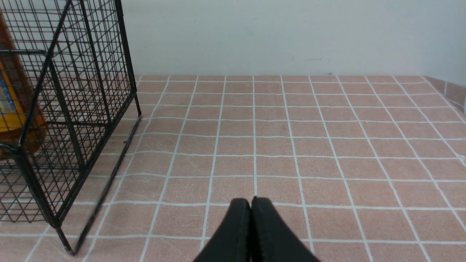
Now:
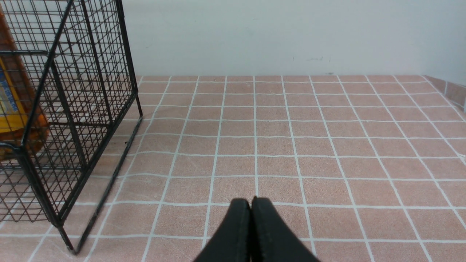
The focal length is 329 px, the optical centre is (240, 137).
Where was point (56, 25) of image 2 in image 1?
[54, 24]
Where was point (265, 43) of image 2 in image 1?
[265, 43]
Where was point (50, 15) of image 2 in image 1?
[48, 14]
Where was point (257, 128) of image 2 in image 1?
[256, 128]
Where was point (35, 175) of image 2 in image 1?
[33, 176]
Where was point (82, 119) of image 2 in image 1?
[80, 118]
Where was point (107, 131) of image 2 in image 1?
[106, 131]
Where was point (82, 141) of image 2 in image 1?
[80, 141]
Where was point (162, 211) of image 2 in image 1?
[160, 212]
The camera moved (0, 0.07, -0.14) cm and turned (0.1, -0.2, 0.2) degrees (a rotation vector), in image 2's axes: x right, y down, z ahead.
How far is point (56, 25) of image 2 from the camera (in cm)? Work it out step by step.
In image 1: (54, 24)
Lens distortion: small
Corrected for the turn = (54, 24) rotated by (-0.1, 0.2, -0.2) degrees = (55, 26)
Disparity in x = 55 - 56 = -1 px, too small to triangulate
Estimated depth: about 53.8 cm
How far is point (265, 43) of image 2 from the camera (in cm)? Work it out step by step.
In image 1: (265, 43)
Lens distortion: small
Corrected for the turn = (265, 43) rotated by (-0.1, 0.2, -0.2) degrees = (266, 44)
Disparity in x = 266 - 265 = 1 px, too small to triangulate
Estimated depth: about 57.4 cm
